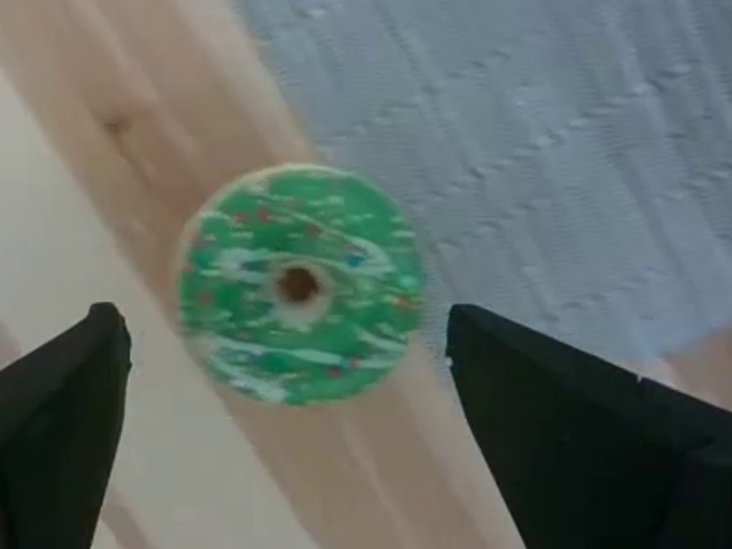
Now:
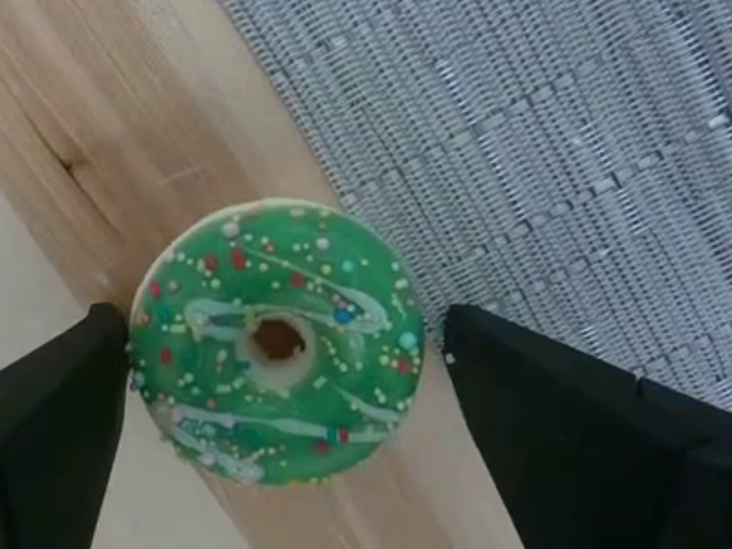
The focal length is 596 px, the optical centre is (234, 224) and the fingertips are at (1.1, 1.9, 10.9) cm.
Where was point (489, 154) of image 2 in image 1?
[445, 113]
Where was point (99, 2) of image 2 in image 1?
out of view
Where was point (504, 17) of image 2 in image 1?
out of view
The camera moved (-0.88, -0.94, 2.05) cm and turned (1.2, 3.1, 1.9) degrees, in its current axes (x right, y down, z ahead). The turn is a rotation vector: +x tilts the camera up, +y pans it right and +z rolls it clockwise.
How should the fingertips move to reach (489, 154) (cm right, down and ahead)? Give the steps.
In image 1: (445, 113)
Lens distortion: small
With the camera's turn undone = (445, 113) rotated by (-1.2, -3.1, -1.9) degrees = (405, 121)
Shift in x = 405 - 489 = -84 px
Pixels from centre = 405 - 234 = 171 px
Depth = (focal length * move right - pixels from centre * move ahead) / shift = (596 * (-0.88) - 171 * 2.05) / (-84) = (-524.48 - 350.55) / (-84) = -875.03 / (-84) = 10.4 cm
Right of the camera = (x - centre x) * depth / focal length = (489 - 234) * 10.4 / 596 = 4.4 cm
Down from the camera = (y - centre y) * depth / focal length = (154 - 224) * 10.4 / 596 = -1.2 cm
Offset = (right, down, depth) - fingertips = (4.4, -1.2, 10.4) - (1.1, 1.9, 10.9) = (3.3, -3.1, -0.5) cm
Between the fingers? no
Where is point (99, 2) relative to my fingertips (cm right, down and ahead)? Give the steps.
In image 1: out of view, so can't triangulate
Depth: about 9.9 cm
Right of the camera = (x - centre x) * depth / focal length = (99 - 234) * 9.9 / 596 = -2.2 cm
Down from the camera = (y - centre y) * depth / focal length = (2 - 224) * 9.9 / 596 = -3.7 cm
Offset = (right, down, depth) - fingertips = (-2.2, -3.7, 9.9) - (1.1, 1.9, 10.9) = (-3.3, -5.6, -1.0) cm
Between the fingers? no
